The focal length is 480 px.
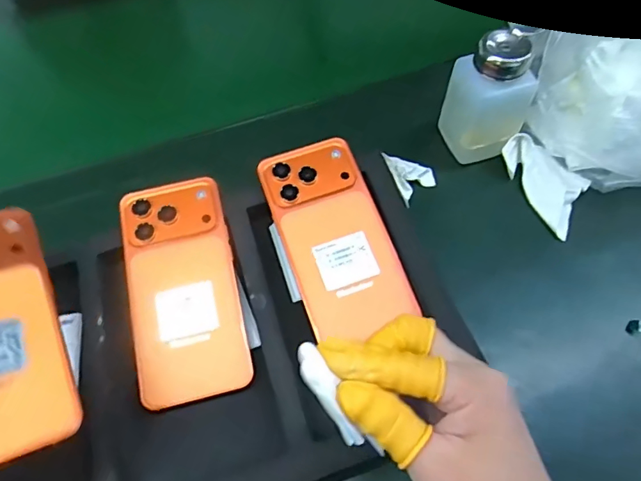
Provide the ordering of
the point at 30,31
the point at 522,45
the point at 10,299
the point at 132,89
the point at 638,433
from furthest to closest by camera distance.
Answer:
the point at 132,89 > the point at 30,31 > the point at 522,45 > the point at 638,433 > the point at 10,299

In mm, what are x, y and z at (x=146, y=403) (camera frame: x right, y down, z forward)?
(-114, 107, 317)

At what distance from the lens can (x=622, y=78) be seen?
373 millimetres

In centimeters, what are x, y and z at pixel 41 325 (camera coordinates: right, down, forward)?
(-15.5, 4.7, 26.8)

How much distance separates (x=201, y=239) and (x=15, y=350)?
139mm

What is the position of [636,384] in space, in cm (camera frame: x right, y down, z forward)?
(21.5, 9.8, 32.8)

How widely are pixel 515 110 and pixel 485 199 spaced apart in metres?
0.079

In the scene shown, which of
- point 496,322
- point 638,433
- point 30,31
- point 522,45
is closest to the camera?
point 638,433

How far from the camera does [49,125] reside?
2.580ft

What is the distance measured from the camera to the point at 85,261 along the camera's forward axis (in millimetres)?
364

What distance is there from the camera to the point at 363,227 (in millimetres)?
362

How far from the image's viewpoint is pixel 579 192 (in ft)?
1.282

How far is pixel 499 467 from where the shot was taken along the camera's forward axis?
183mm

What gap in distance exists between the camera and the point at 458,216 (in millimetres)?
422

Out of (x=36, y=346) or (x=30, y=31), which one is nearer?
(x=36, y=346)

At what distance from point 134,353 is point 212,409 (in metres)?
0.067

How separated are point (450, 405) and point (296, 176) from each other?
226mm

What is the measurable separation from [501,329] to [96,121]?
28.82 inches

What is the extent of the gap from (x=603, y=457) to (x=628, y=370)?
0.209ft

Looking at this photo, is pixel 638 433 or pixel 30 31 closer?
pixel 638 433

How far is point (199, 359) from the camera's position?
1.079 ft

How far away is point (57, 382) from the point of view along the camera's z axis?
0.252m

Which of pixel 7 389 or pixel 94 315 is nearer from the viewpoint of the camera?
pixel 7 389
